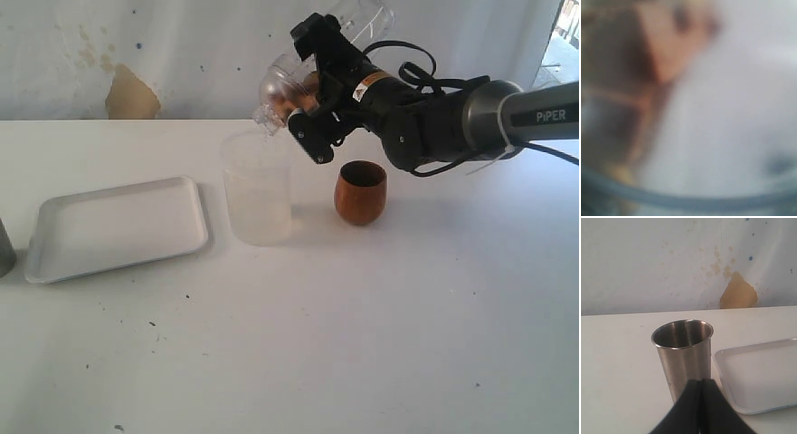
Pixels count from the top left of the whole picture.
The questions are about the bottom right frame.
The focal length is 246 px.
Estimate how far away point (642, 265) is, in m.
0.687
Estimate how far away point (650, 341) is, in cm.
55.7
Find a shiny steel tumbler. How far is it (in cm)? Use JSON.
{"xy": [682, 353], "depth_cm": 30.3}
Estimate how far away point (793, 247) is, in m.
0.651
